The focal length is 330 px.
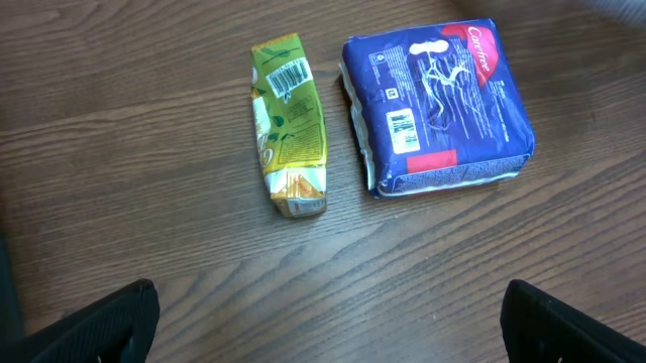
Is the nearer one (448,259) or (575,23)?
(448,259)

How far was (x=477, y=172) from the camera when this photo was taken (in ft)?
0.832

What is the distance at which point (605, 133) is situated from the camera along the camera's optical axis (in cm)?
31.0

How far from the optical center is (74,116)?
0.289 m

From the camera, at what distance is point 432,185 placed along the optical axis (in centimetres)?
25.7

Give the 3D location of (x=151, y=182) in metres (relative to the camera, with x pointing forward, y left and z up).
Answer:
(0.275, 0.145, 0.000)

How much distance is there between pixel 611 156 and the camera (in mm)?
304

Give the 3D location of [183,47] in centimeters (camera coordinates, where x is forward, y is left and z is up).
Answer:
(31.5, 13.6, 13.0)

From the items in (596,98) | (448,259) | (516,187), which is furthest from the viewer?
(596,98)

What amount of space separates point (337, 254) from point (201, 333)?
0.389 feet

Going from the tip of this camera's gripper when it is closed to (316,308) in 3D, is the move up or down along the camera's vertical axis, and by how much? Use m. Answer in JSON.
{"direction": "down", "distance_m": 0.064}

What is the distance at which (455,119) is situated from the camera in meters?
0.239

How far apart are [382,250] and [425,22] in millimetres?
239

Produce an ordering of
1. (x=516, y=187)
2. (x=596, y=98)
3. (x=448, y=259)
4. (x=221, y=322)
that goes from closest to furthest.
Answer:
(x=221, y=322) → (x=448, y=259) → (x=516, y=187) → (x=596, y=98)

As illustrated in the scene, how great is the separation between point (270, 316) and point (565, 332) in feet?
0.715

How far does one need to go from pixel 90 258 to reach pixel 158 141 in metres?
0.108

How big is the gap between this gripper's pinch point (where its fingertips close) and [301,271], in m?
0.170

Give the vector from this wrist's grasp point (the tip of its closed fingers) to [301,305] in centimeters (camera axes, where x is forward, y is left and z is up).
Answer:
(15.8, 1.7, -6.2)

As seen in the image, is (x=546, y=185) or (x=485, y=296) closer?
(x=485, y=296)

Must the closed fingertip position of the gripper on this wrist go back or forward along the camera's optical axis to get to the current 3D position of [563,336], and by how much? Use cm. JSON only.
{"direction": "back", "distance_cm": 3.0}

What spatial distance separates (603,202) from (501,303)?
0.942 ft

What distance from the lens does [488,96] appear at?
241 mm

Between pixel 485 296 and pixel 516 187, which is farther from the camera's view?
pixel 516 187

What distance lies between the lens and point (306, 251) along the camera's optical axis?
265 millimetres

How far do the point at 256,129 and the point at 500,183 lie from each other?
0.218 m

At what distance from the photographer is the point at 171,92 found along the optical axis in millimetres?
300

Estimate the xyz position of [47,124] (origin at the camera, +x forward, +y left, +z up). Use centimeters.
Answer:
(28.5, 24.3, 5.1)
